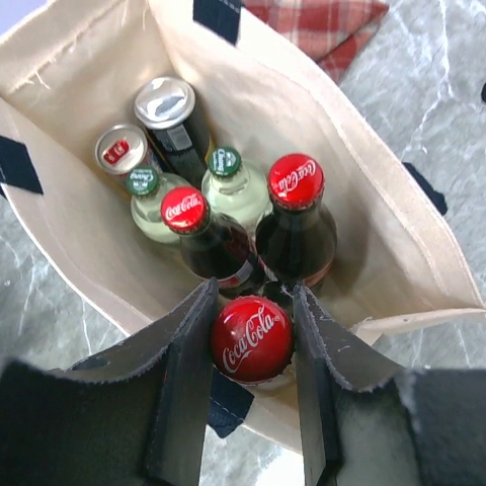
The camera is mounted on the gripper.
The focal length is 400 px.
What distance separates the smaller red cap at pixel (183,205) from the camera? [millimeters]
It's 228 millimeters away.

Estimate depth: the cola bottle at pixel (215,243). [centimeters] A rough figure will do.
I'd say 27 centimeters.

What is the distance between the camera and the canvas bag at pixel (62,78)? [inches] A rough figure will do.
Close to 11 inches.

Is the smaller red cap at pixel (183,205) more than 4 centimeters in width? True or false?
false

